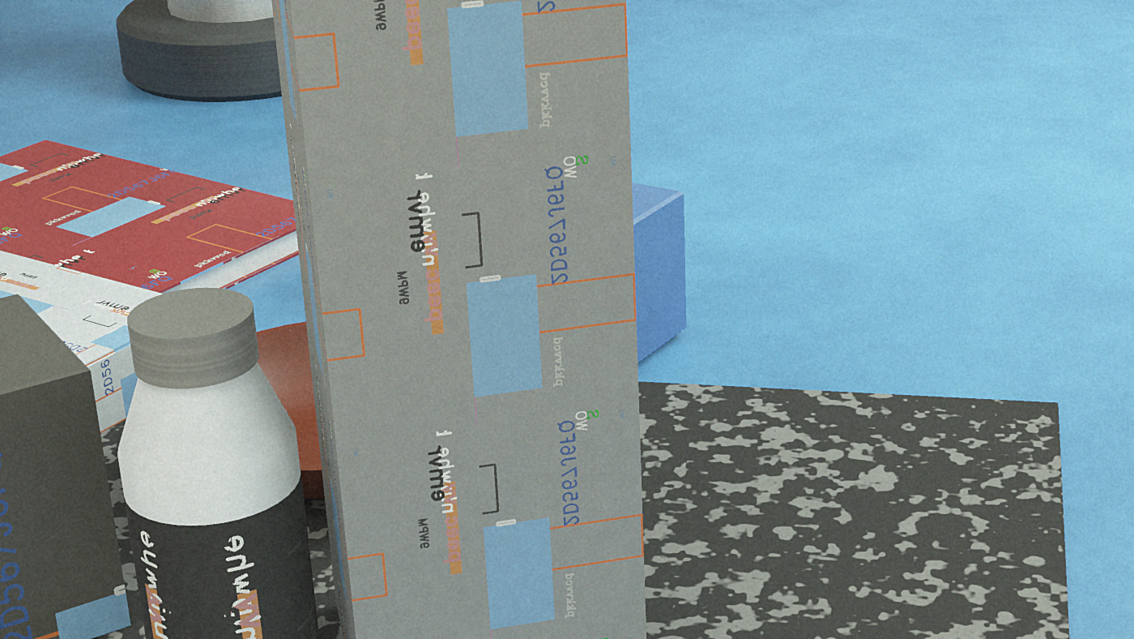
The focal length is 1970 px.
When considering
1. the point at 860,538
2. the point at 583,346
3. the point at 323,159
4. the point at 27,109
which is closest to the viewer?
the point at 323,159

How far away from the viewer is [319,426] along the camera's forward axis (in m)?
0.526

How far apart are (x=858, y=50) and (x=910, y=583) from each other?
531mm

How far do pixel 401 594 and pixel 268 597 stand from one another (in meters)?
0.033

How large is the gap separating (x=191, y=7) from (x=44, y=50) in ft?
0.447

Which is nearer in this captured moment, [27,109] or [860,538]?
[860,538]

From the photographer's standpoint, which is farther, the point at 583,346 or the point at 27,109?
the point at 27,109

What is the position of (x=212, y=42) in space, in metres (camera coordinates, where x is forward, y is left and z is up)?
(0.991, 0.178, 0.139)

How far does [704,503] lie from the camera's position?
1.987 ft

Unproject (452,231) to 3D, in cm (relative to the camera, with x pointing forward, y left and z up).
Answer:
(44.8, 2.6, 2.0)

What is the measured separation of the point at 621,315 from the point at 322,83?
0.091 meters

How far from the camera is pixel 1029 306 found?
2.406 ft

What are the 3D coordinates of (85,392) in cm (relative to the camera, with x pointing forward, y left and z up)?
(52.4, 12.8, -1.9)

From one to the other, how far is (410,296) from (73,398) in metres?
0.122

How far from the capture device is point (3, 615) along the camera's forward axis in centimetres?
53.3

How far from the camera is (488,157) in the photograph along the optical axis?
443 millimetres

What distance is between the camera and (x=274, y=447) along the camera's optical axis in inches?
18.74

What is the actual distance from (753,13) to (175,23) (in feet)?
1.062

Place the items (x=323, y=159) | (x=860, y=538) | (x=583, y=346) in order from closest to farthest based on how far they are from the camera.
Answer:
(x=323, y=159) → (x=583, y=346) → (x=860, y=538)

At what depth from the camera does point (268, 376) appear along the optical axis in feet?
2.204

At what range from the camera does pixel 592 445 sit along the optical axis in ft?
1.567

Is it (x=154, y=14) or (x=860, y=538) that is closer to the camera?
(x=860, y=538)

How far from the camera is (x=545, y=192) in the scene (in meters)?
0.449
